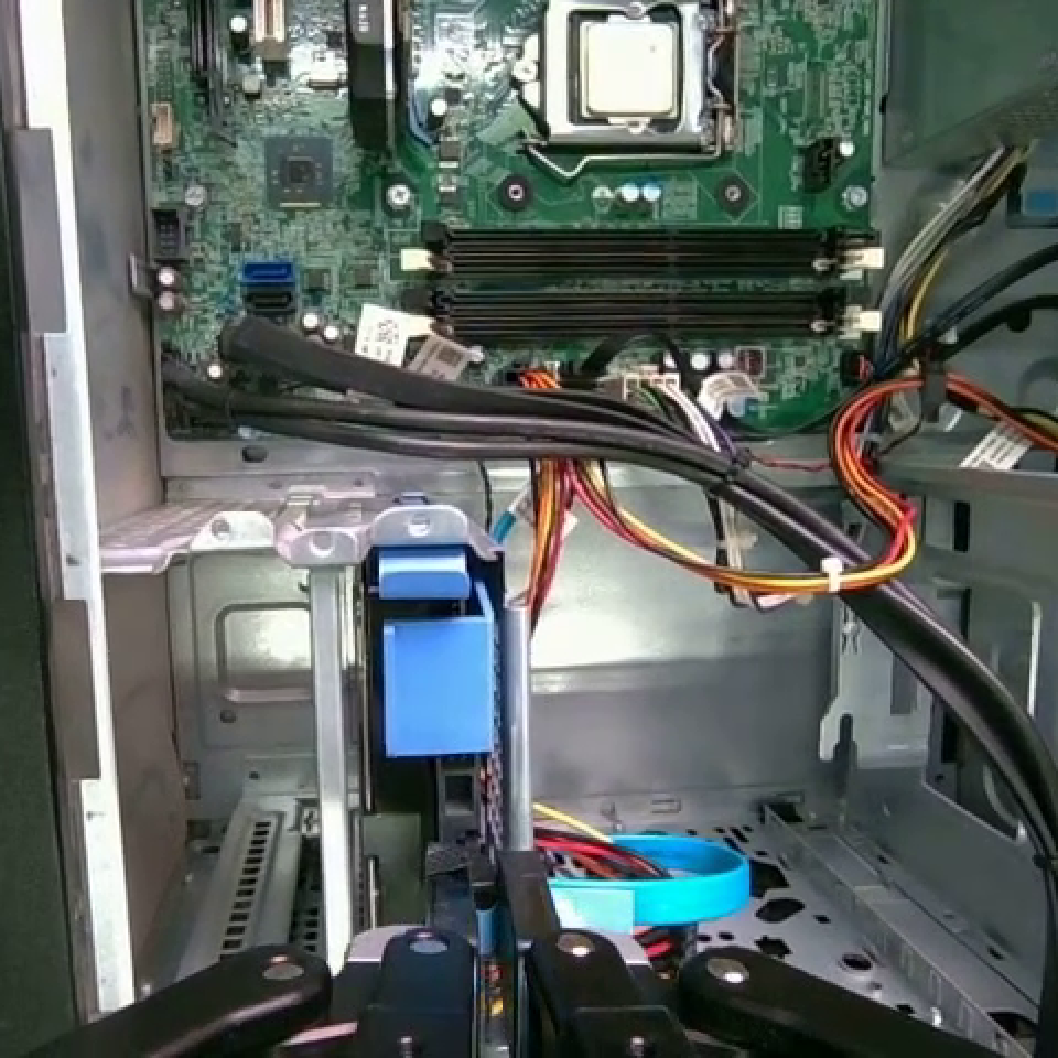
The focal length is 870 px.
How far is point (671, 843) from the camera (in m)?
0.217
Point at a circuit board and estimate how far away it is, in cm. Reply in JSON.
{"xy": [355, 208], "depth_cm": 28.9}
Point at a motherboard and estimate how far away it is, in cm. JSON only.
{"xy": [532, 181], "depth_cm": 29.2}
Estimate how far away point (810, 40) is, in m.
0.293
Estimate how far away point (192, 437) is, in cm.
29.6
